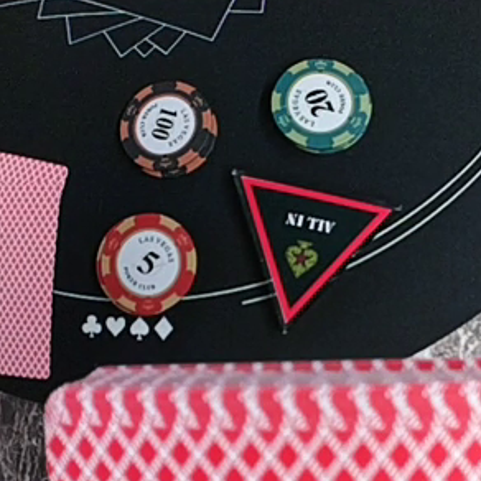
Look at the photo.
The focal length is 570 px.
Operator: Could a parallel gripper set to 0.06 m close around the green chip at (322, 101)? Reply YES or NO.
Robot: YES
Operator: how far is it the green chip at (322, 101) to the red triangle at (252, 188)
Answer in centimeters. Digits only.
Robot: 4.6
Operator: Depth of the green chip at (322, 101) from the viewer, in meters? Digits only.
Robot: 0.217
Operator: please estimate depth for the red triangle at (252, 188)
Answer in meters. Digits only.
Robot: 0.219
